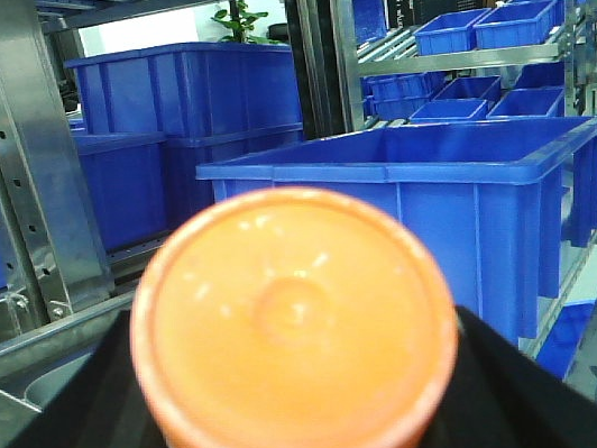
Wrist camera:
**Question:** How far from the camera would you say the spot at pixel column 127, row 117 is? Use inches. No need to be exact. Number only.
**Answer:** 41

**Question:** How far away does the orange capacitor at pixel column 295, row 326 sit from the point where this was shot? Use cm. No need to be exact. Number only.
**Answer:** 9

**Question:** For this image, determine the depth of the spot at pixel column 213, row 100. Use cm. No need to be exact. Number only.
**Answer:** 96

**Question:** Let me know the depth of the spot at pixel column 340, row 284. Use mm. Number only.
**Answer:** 91

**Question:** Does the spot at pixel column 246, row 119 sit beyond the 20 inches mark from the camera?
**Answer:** Yes

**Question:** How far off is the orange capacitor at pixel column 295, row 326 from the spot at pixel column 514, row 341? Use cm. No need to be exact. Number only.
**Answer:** 46

